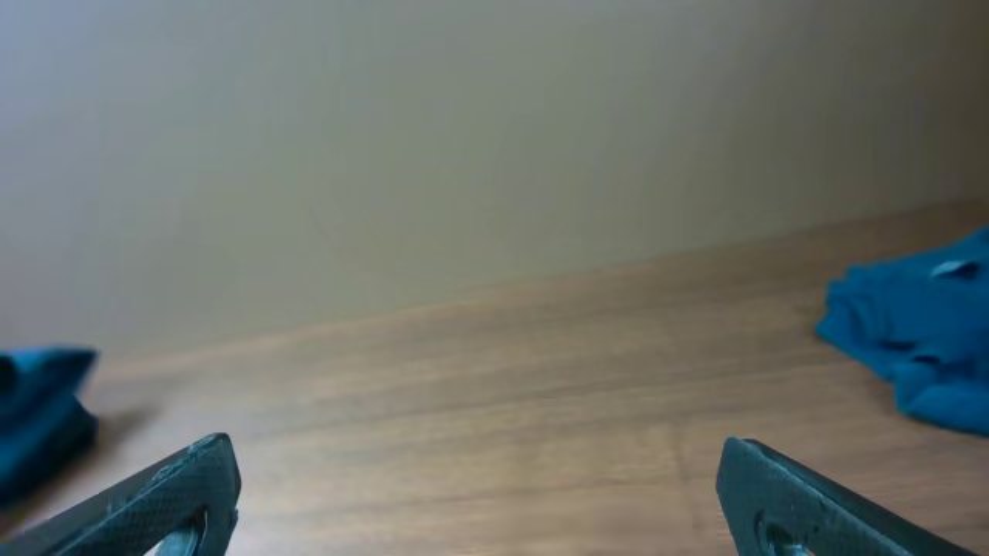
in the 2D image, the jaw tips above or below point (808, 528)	above
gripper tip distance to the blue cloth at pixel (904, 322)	40.5 cm
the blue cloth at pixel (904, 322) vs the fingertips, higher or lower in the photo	higher
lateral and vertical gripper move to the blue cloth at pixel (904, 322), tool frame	right by 30.2 cm, down by 11.0 cm
